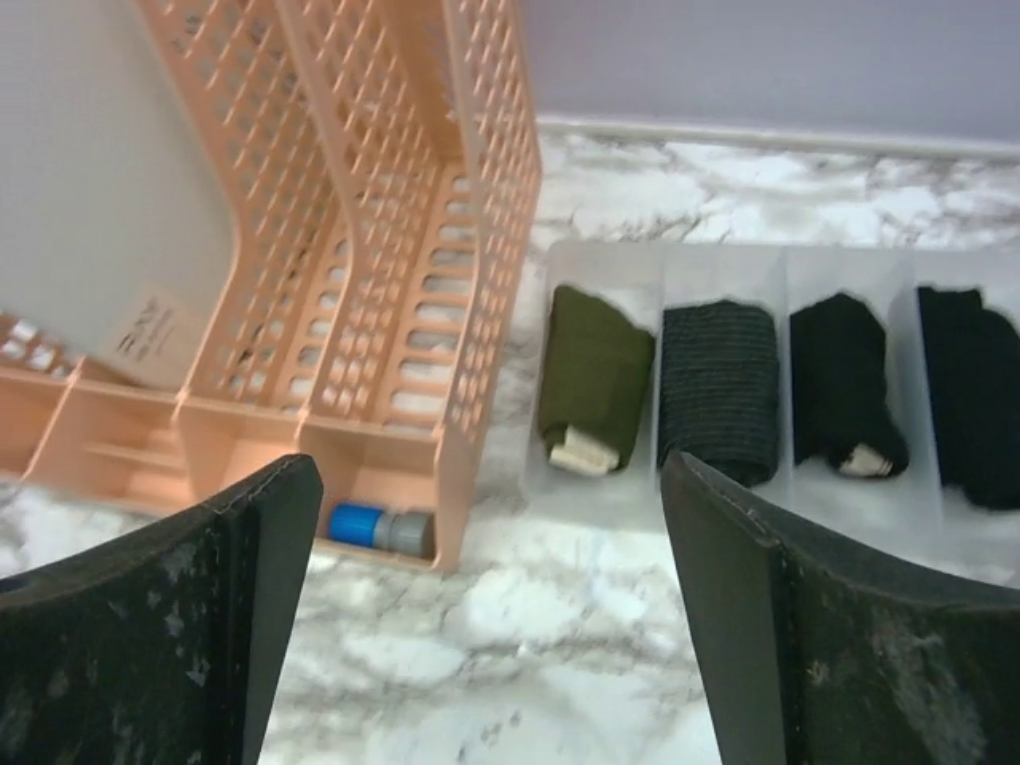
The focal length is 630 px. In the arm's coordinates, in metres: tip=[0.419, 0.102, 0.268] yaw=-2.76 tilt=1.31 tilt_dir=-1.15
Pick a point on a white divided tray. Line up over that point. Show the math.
White divided tray: pixel (904, 517)
Spot straight below the gripper: (568, 596)
Error right in the picture ≈ 0.194 m
Error up in the picture ≈ 0.035 m
Picture right, in the arm's axes = (cos(yaw), sin(yaw)) = (cos(-2.76), sin(-2.76)) = (-0.928, -0.372)
Picture up, in the arm's axes = (-sin(yaw), cos(yaw)) = (0.372, -0.928)
Move = error right × picture right + error up × picture up = 0.194 × (-0.928, -0.372) + 0.035 × (0.372, -0.928) = (-0.167, -0.105) m
Goal = tip + move = (0.419, 0.102) + (-0.167, -0.105) = (0.252, -0.003) m
Length of the move = √((-0.167)² + (-0.105)²) = 0.197 m
Lined up to begin with (within 0.02 m)? 0.197 ≥ 0.02, so no
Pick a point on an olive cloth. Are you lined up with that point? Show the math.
Olive cloth: pixel (596, 370)
Spot straight below the gripper: (568, 596)
Error right in the picture ≈ 0.026 m
Error up in the picture ≈ 0.121 m
Picture right, in the arm's axes = (cos(yaw), sin(yaw)) = (cos(-2.76), sin(-2.76)) = (-0.928, -0.372)
Picture up, in the arm's axes = (-sin(yaw), cos(yaw)) = (0.372, -0.928)
Move = error right × picture right + error up × picture up = 0.026 × (-0.928, -0.372) + 0.121 × (0.372, -0.928) = (0.021, -0.122) m
Goal = tip + move = (0.419, 0.102) + (0.021, -0.122) = (0.440, -0.020) m
Length of the move = √(0.021² + (-0.122)²) = 0.124 m
Lined up (within 0.02 m)? 0.124 ≥ 0.02, so no
